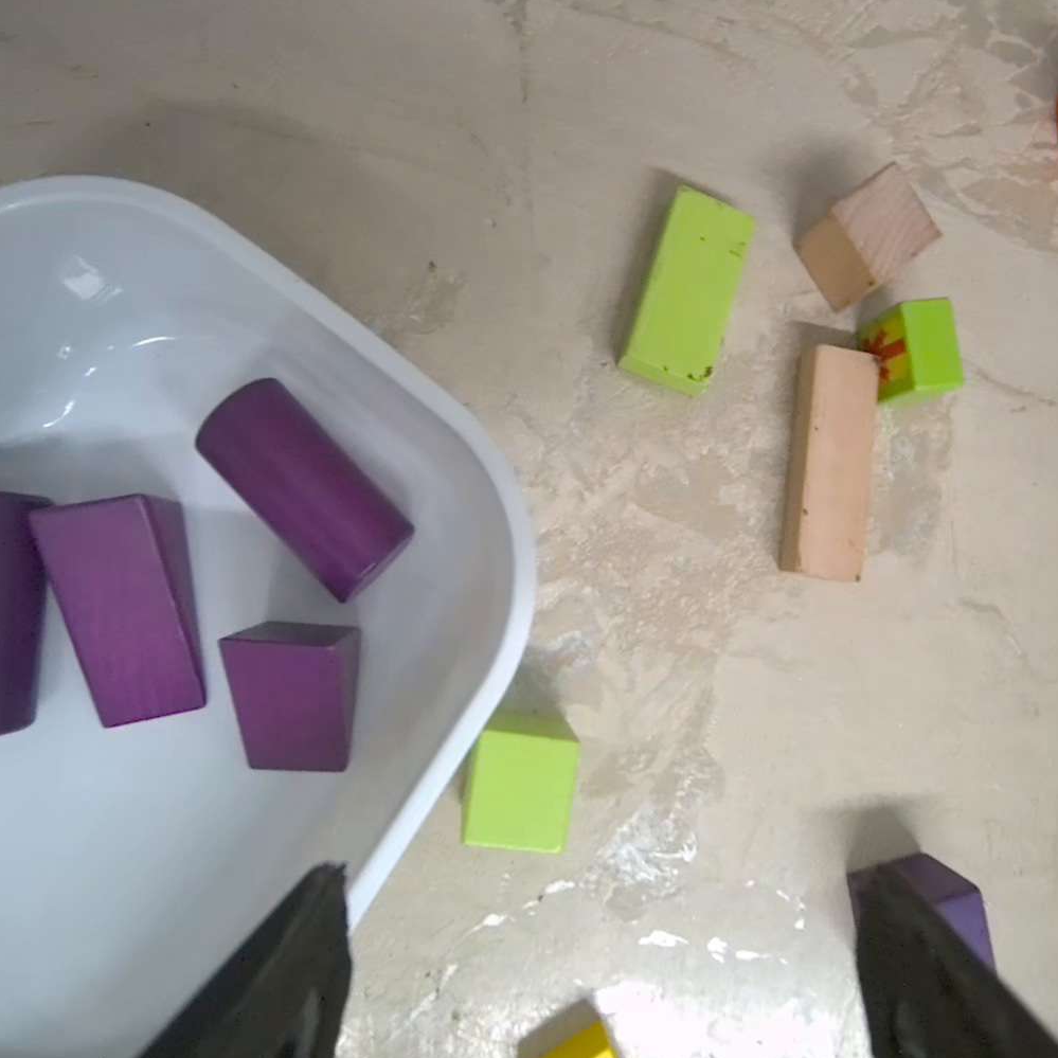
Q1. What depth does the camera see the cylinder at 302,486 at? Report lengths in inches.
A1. Around 7.6in.

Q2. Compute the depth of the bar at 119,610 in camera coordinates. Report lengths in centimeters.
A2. Around 19.6cm.

